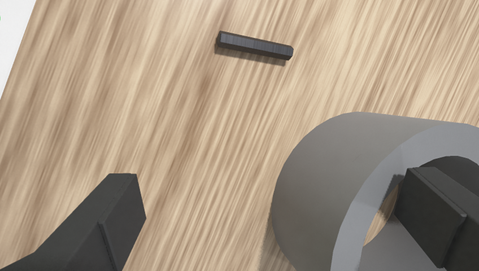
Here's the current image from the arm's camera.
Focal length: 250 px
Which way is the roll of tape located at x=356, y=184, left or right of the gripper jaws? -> right
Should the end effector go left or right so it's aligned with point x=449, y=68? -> right
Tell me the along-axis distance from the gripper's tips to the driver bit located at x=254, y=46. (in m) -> roughly 0.042 meters
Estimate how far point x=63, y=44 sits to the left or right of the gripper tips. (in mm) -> left by 75 millimeters
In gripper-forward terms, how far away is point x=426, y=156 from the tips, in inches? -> roughly 0.3 inches
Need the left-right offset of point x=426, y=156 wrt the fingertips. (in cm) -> right by 5.8 centimeters
